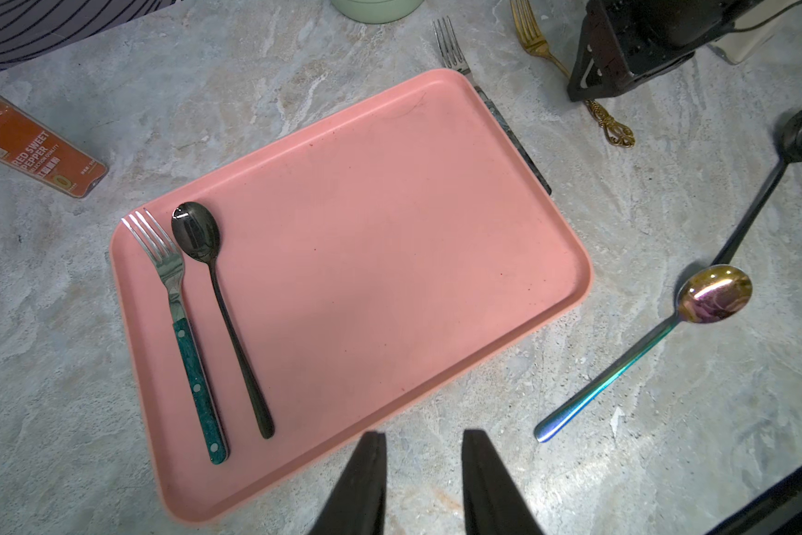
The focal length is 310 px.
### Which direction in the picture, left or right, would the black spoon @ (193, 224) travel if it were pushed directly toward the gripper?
Right

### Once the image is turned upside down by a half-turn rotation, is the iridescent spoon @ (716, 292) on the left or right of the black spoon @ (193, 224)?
Left

